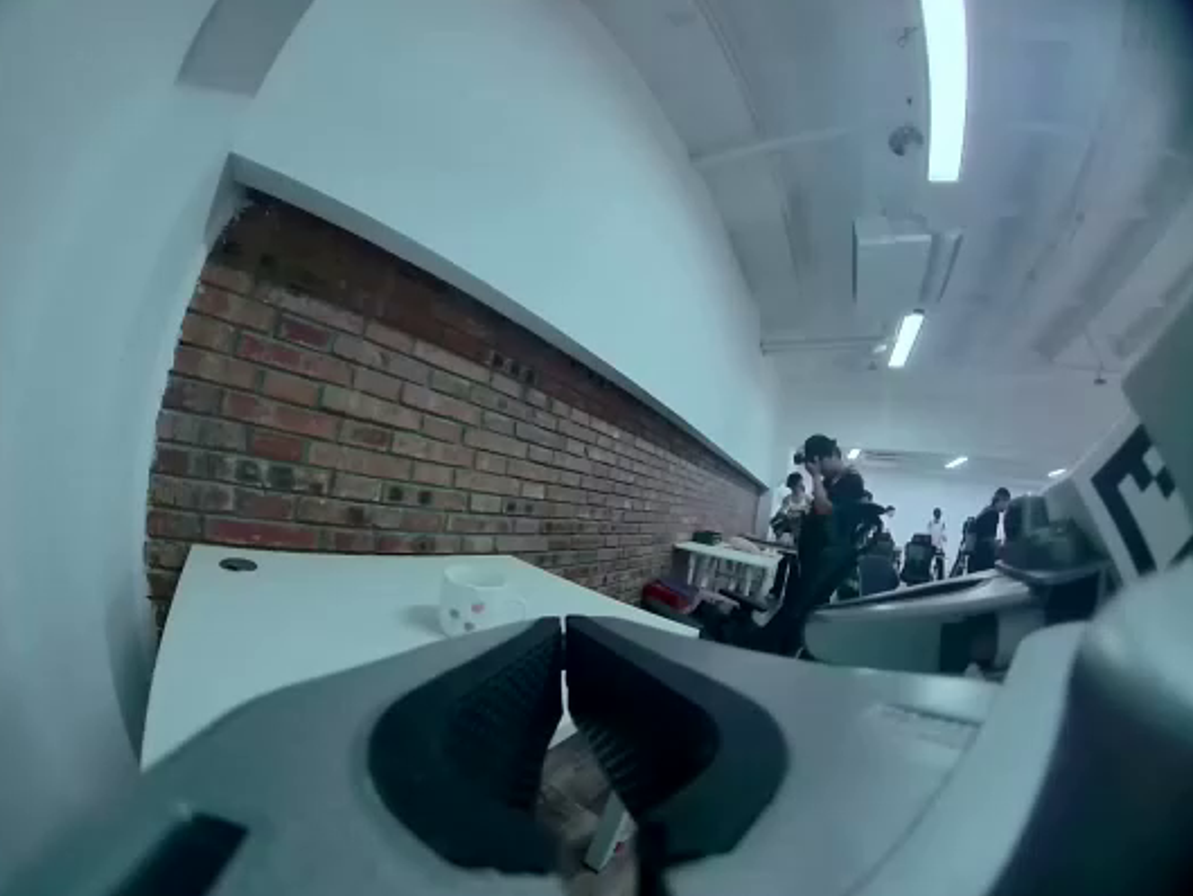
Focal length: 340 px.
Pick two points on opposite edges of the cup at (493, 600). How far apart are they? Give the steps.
Actual span: about 12.3 cm
Endpoints: (440, 600), (524, 600)
Span in the image = 524 - 440 = 84 px
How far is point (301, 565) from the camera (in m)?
0.55
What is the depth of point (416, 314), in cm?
75.7
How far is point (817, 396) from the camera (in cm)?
368.6
